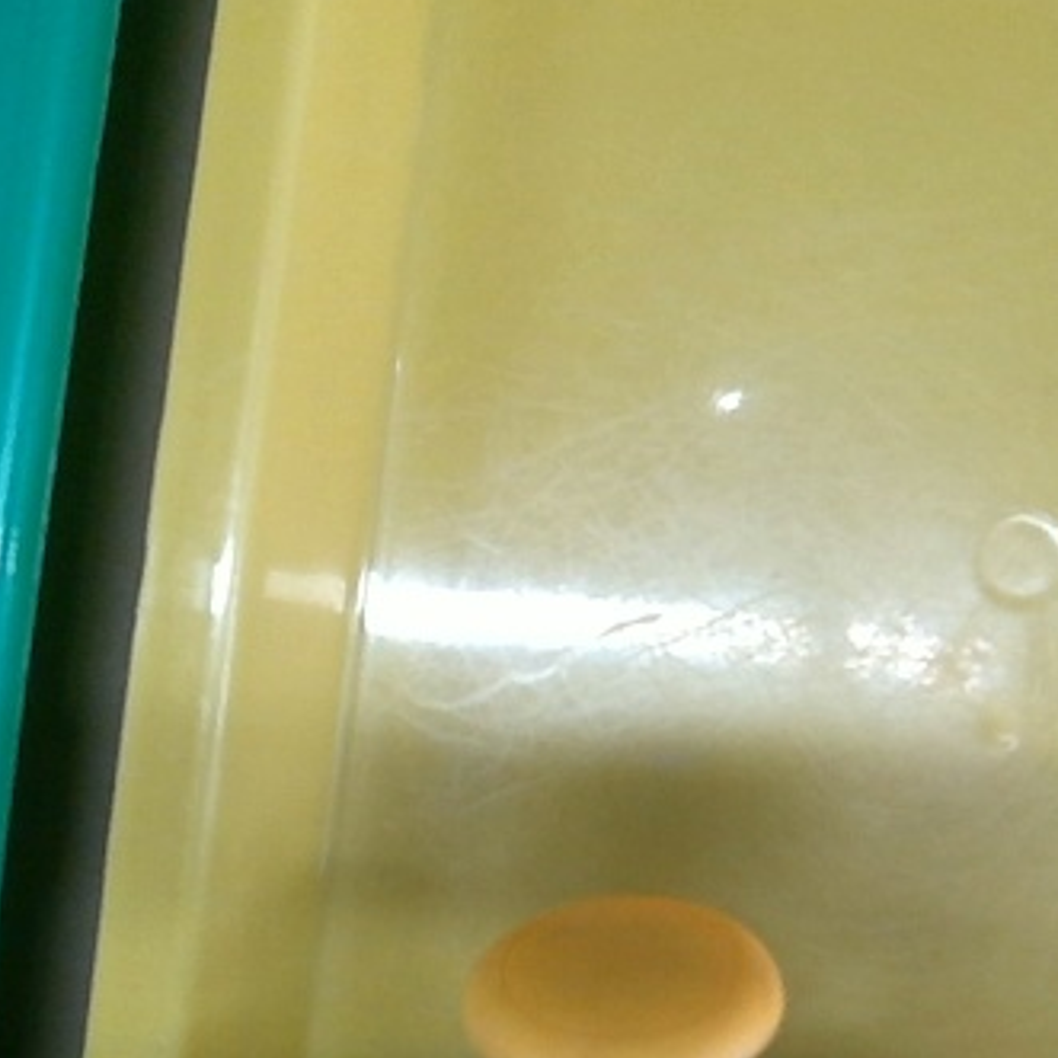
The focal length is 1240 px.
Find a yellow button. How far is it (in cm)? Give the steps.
Pixel: (621, 1005)
Endpoints: (465, 1005), (781, 1005)
Size in the image = 781 - 465 = 316 px
Real size ~ 3.9 cm
Distance from the camera = focal length * real size / size in the image = 1240 * 3.9 / 316 = 15.3 cm
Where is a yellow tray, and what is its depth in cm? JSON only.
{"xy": [1005, 471], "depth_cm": 20.6}
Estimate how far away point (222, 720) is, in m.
0.181
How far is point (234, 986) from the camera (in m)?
0.191
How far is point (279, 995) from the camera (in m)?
0.200
